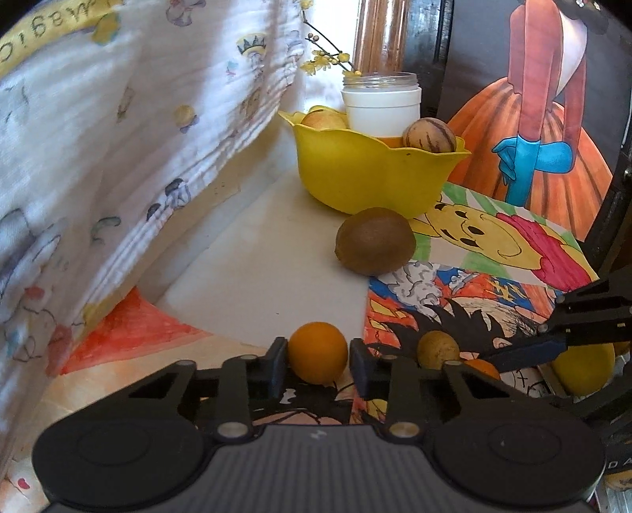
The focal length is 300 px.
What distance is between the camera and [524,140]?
0.524 meters

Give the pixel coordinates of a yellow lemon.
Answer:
(583,367)

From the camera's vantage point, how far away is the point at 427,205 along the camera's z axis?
0.988 ft

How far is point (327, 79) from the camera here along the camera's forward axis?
383 millimetres

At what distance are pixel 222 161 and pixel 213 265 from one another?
0.083 metres

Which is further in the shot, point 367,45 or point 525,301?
point 367,45

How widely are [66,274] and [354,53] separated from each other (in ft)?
1.469

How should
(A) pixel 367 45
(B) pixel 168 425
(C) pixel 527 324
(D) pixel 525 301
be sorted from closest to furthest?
(B) pixel 168 425 < (C) pixel 527 324 < (D) pixel 525 301 < (A) pixel 367 45

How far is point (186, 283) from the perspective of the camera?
203 millimetres

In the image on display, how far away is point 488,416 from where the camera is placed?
5.6cm

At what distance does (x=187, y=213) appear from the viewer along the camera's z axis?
20.2 centimetres

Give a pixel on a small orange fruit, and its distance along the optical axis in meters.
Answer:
[318, 357], 0.138 meters

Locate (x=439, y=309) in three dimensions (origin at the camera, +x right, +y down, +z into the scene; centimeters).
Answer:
(9.5, 2.9, 21.4)

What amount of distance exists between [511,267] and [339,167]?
0.707 ft

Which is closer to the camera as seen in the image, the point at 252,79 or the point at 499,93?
the point at 252,79

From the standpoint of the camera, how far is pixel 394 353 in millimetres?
175

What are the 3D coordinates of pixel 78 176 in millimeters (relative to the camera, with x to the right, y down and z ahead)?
(-83, -33, 71)

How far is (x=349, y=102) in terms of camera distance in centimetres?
25.2

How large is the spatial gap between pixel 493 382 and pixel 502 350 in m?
0.084
